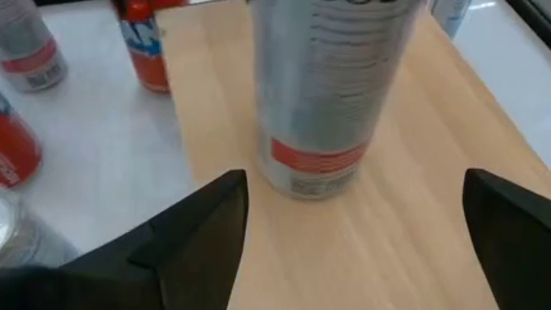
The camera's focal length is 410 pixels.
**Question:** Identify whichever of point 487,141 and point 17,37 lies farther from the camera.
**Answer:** Point 17,37.

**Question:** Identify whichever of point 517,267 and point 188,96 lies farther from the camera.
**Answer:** Point 188,96.

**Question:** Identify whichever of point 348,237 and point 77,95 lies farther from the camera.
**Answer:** Point 77,95.

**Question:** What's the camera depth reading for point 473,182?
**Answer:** 9.9 cm.

